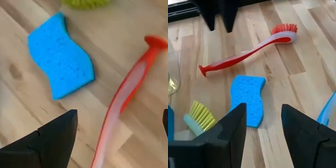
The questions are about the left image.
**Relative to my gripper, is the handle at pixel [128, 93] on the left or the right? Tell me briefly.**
To grasp the handle at pixel [128, 93], the jaws have to slide right.

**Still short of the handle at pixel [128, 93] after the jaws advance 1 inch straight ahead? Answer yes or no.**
Yes.

